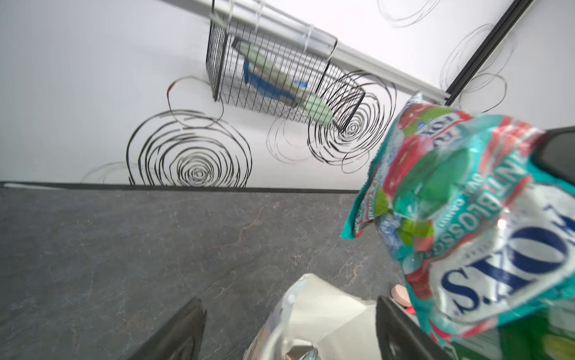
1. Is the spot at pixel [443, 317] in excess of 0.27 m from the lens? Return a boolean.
False
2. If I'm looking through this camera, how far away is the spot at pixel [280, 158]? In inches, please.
26.9
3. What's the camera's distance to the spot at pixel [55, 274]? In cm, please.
35.0
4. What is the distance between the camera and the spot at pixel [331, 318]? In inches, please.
11.1
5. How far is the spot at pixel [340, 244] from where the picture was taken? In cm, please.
62.9
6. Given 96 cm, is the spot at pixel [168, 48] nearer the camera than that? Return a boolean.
True
